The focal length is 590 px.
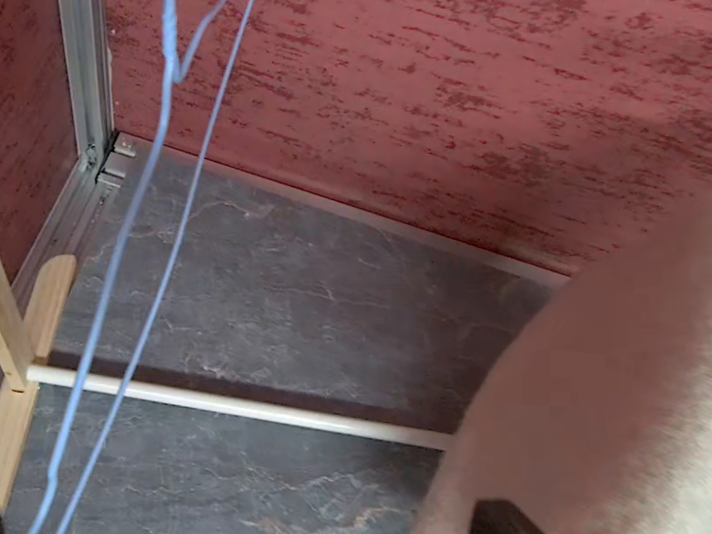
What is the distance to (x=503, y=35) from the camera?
1.602 feet

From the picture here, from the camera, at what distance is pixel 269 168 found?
2.150 ft

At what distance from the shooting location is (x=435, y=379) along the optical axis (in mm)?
602

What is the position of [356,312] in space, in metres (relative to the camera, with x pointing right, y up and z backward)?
(-0.005, -0.040, -0.608)

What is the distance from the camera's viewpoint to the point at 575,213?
648 mm

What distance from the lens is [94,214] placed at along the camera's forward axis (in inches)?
22.29

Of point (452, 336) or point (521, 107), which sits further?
point (452, 336)

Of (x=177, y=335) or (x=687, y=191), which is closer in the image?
(x=177, y=335)

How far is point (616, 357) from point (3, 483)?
1.413ft

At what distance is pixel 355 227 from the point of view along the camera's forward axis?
2.141 ft

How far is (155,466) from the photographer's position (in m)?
0.483

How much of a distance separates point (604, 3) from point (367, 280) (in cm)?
30.9

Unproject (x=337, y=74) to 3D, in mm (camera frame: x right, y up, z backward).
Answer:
(-20, 168, -538)

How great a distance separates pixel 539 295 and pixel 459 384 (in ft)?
0.477

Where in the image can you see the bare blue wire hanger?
[167, 24]

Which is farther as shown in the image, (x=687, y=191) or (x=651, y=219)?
(x=651, y=219)

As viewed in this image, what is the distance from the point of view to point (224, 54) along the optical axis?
0.535 meters

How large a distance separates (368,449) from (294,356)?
0.098 metres
